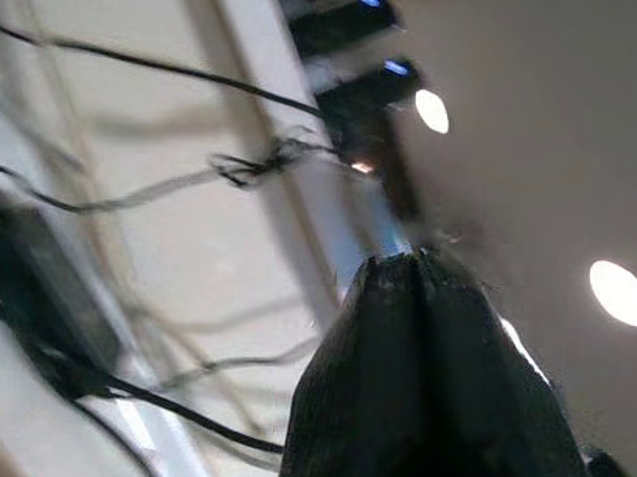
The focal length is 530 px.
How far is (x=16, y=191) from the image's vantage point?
38.2 centimetres

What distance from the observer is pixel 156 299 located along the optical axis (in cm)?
44.3

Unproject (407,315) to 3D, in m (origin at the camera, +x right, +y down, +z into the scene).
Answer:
(0.012, 0.011, 0.073)

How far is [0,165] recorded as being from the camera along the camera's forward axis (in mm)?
378

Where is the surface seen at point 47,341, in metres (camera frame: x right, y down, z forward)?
(-0.180, 0.069, 0.363)

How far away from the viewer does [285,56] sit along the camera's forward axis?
0.405m

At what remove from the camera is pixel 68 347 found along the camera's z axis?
1.216ft

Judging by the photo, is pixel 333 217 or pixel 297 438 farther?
pixel 333 217

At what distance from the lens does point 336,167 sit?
1.392 feet

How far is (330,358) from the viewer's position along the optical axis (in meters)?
0.068

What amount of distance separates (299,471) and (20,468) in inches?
11.91

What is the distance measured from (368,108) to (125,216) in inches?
8.81

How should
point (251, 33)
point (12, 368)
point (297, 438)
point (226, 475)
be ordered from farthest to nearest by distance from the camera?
point (226, 475)
point (251, 33)
point (12, 368)
point (297, 438)

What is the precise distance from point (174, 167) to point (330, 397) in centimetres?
39.1

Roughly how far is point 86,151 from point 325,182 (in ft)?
0.603

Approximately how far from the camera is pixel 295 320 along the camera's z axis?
47.1 centimetres

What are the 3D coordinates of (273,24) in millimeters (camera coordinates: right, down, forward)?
(-34, -164, 401)

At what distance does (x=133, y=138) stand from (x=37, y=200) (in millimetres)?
81

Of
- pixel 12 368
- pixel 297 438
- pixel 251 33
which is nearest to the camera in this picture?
pixel 297 438

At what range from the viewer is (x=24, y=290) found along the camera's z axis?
351 mm

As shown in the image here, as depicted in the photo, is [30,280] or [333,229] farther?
[333,229]

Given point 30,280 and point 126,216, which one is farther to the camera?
point 126,216

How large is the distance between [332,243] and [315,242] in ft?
0.049
